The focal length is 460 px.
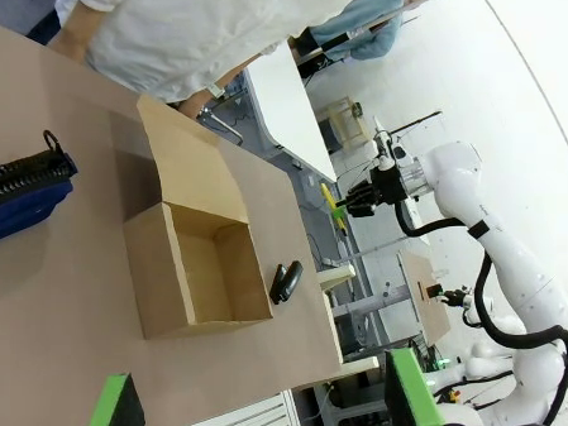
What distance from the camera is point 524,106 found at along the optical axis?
3.959 m

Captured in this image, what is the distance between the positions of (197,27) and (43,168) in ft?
1.445

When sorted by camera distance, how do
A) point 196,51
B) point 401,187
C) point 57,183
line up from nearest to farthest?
point 57,183 → point 196,51 → point 401,187

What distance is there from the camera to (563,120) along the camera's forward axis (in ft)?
12.341

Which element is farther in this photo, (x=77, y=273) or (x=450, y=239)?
(x=450, y=239)

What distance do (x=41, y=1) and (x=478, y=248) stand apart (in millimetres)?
3924

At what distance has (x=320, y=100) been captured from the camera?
5.014 meters

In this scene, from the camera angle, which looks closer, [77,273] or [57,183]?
[57,183]

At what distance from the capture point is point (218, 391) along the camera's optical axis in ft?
2.340

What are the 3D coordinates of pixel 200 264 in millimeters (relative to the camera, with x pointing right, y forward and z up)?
(-149, 807, -92)

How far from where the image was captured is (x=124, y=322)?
0.592m

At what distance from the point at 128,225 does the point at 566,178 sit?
418.0 cm

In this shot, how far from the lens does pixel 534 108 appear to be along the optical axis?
12.823 feet

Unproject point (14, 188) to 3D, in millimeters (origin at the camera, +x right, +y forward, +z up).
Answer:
(-265, 400, 27)

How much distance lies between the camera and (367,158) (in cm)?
439.0

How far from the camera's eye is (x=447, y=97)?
4345 millimetres

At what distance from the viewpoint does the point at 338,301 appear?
12.560 ft

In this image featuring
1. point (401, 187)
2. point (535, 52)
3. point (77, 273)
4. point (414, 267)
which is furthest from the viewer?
point (535, 52)

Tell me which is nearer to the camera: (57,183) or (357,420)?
(57,183)

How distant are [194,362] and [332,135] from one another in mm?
3890

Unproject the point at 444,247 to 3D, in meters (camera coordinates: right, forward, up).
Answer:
(1.533, 4.185, -0.310)

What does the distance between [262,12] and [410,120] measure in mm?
4005

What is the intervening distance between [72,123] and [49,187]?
23.2 cm
